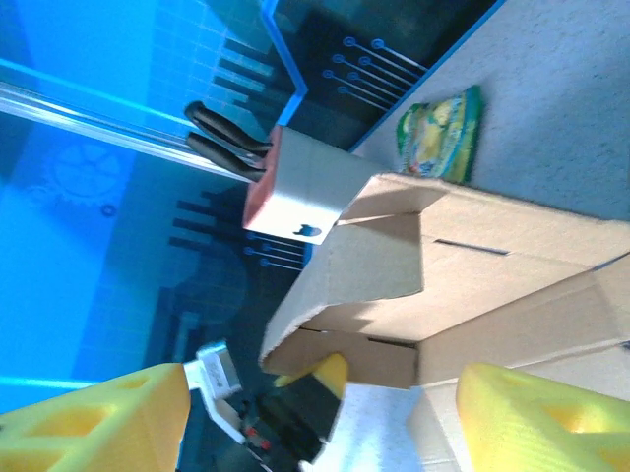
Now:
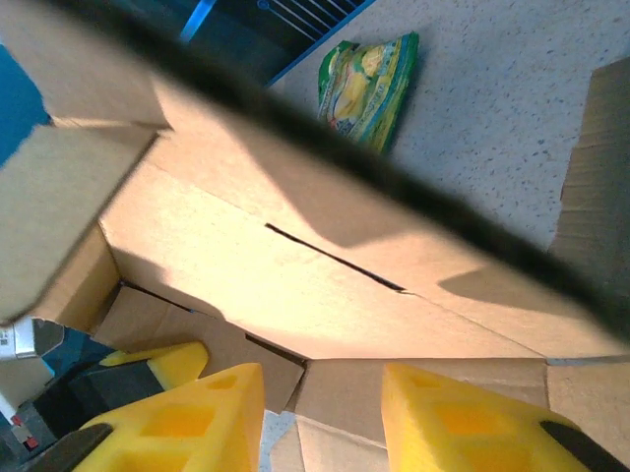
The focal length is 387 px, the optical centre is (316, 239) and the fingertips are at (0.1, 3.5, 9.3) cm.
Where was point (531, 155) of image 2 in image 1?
[596, 157]
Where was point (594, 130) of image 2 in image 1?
out of view
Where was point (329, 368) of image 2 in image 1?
[440, 339]
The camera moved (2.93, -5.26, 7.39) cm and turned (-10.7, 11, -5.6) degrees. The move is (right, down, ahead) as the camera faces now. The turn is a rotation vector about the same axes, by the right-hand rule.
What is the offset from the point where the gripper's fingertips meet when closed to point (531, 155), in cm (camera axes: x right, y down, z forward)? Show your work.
Same point in image 1: (596, 157)
Lens distortion: small
Without the rotation = (596, 157) rotated by (10.7, -11, 5.6) degrees = (515, 115)
Parallax in y = 115 - 155 = -40 px
Pixels from centre = 115 - 239 = -124 px
Depth = (focal length * move down - pixels from centre * move ahead) / parallax = (387 * (-5.26) - (-124) * 7.39) / (-40) = (-2035.62 - (-916.36)) / (-40) = -1119.26 / (-40) = 28.0 cm
Right of the camera ~ 15.7 cm
Down from the camera ~ -6.2 cm
From the fingertips = (right, down, depth) - fingertips = (15.7, -6.2, 28.0) - (0.1, 3.5, 9.3) = (15.6, -9.7, 18.7) cm
Would closing now pinch that exact spot? no
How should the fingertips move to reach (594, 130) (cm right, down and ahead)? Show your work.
Same point in image 1: out of view, so can't triangulate
Depth ~ 23.4 cm
Right of the camera ~ 17.0 cm
Down from the camera ~ -6.7 cm
From the fingertips = (right, down, depth) - fingertips = (17.0, -6.7, 23.4) - (0.1, 3.5, 9.3) = (16.9, -10.2, 14.1) cm
Would closing now pinch that exact spot? no
